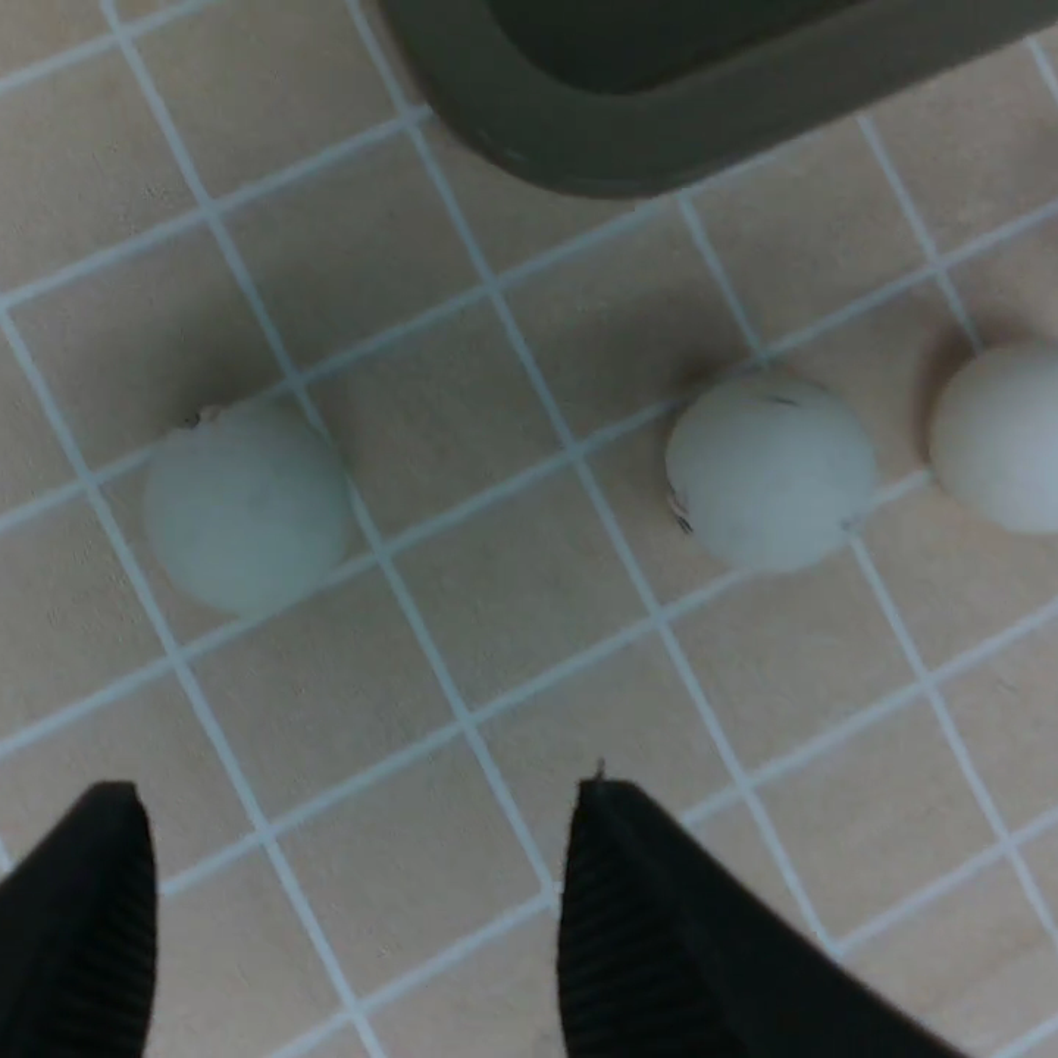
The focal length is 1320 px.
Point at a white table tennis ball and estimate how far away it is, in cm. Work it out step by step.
Pixel: (770, 445)
Edge pixels: (684, 524), (857, 419)
Span in pixels = √((857 - 684)² + (524 - 419)²) = 202 px
Physical span ≈ 3.9 cm
Depth = focal length × physical span / span in pixels = 1320 × 3.9 / 202 = 25.5 cm
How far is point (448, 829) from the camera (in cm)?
27.4
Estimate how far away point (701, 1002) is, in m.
0.081
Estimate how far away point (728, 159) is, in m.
0.201
